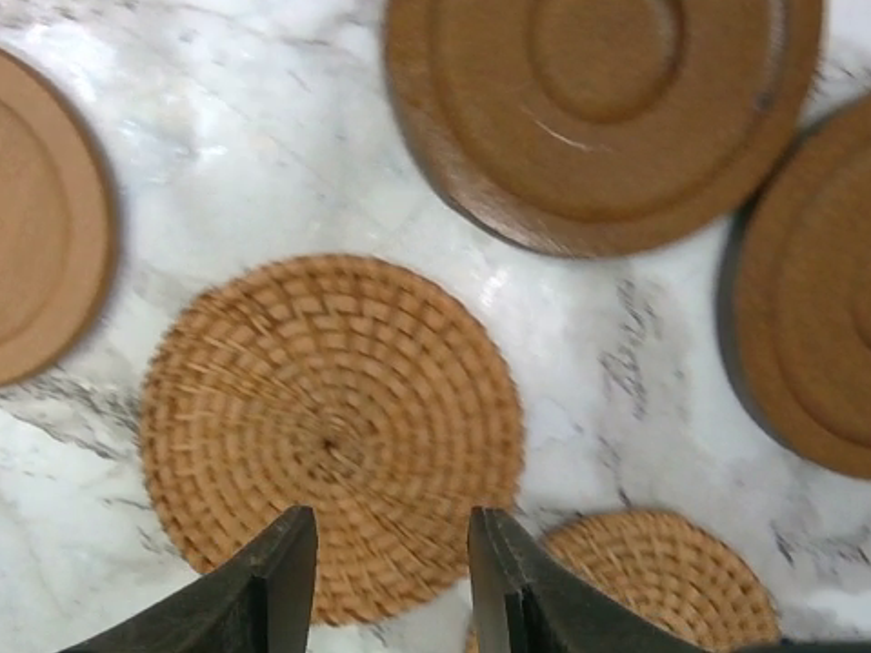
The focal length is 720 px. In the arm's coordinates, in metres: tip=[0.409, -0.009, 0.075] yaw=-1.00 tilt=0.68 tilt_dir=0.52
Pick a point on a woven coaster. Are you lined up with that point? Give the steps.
Woven coaster: at (331, 382)
Where the gripper would land, going straight down: (390, 456)
Error right in the picture ≈ -0.016 m
Error up in the picture ≈ 0.021 m
Picture right, in the arm's axes = (cos(yaw), sin(yaw)) = (cos(-1.00), sin(-1.00)) = (0.540, -0.841)
Picture up, in the arm's axes = (-sin(yaw), cos(yaw)) = (0.841, 0.540)
Move = error right · picture right + error up · picture up = -0.016 · (0.540, -0.841) + 0.021 · (0.841, 0.540) = (0.009, 0.025) m
New position = tip + move = (0.409, -0.009) + (0.009, 0.025) = (0.418, 0.016) m
Distance to move = √(0.009² + 0.025²) = 0.027 m
Lined up (within 0.02 m)? 0.027 ≥ 0.02, so no
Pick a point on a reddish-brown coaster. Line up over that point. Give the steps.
Reddish-brown coaster: at (590, 122)
Where the gripper would land, going straight down: (390, 456)
Error right in the picture ≈ 0.052 m
Error up in the picture ≈ 0.088 m
Picture right, in the arm's axes = (cos(yaw), sin(yaw)) = (cos(-1.00), sin(-1.00)) = (0.540, -0.841)
Picture up, in the arm's axes = (-sin(yaw), cos(yaw)) = (0.841, 0.540)
Move = error right · picture right + error up · picture up = 0.052 · (0.540, -0.841) + 0.088 · (0.841, 0.540) = (0.102, 0.004) m
New position = tip + move = (0.409, -0.009) + (0.102, 0.004) = (0.511, -0.005) m
Distance to move = √(0.102² + 0.004²) = 0.102 m
Lined up before the move (within 0.02 m)? 0.102 ≥ 0.02, so no
